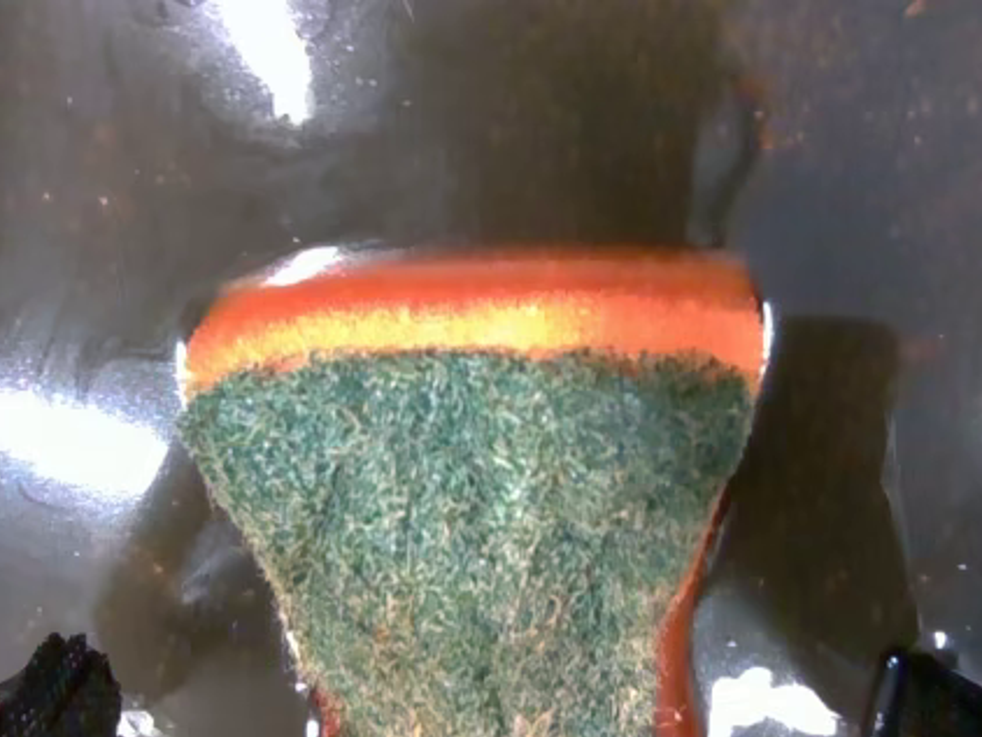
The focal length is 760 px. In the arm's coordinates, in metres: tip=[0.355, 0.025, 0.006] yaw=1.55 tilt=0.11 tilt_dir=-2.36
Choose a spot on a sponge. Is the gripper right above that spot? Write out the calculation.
Sponge: pixel (466, 417)
Spot straight below the gripper: (484, 688)
Gap right in the picture ~ -0.002 m
Gap up in the picture ~ 0.038 m
Picture right, in the arm's axes = (cos(yaw), sin(yaw)) = (cos(1.55), sin(1.55)) = (0.021, 1.000)
Picture up, in the arm's axes = (-sin(yaw), cos(yaw)) = (-1.000, 0.021)
Move = gap right * picture right + gap up * picture up = -0.002 * (0.021, 1.000) + 0.038 * (-1.000, 0.021) = (-0.038, -0.001) m
Target = tip + move = (0.355, 0.025) + (-0.038, -0.001) = (0.317, 0.024) m
Length of the move = sqrt((-0.038)**2 + (-0.001)**2) = 0.038 m
Lined up (within 0.02 m)? 0.038 >= 0.02, so no
